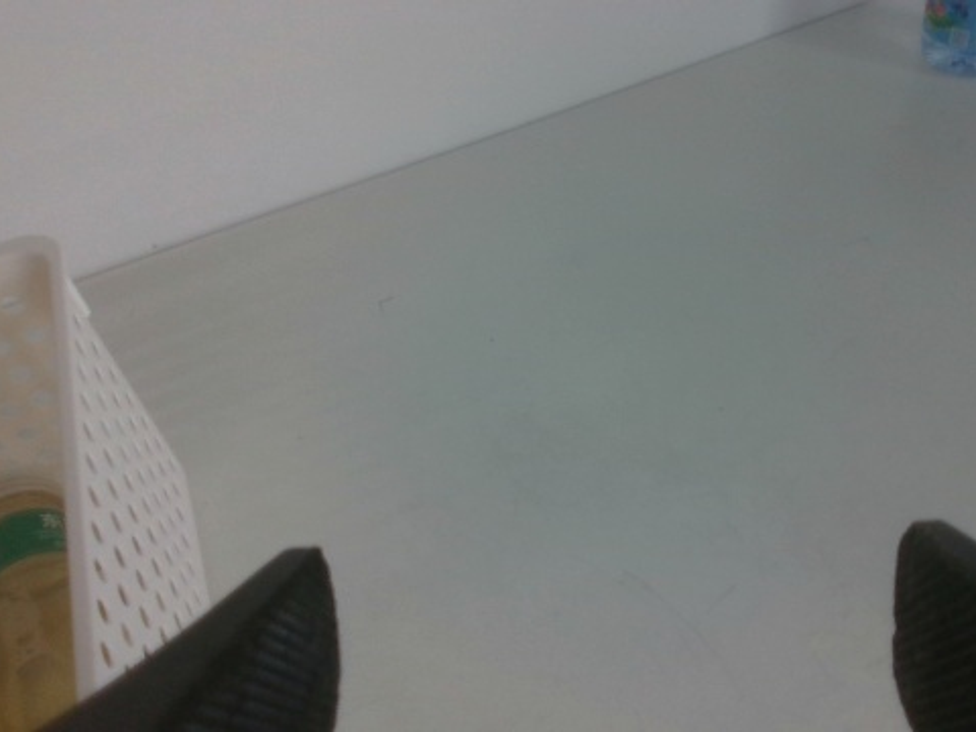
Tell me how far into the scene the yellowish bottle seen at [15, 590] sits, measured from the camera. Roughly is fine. 36 centimeters
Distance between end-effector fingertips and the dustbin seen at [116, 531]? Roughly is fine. 28 centimeters
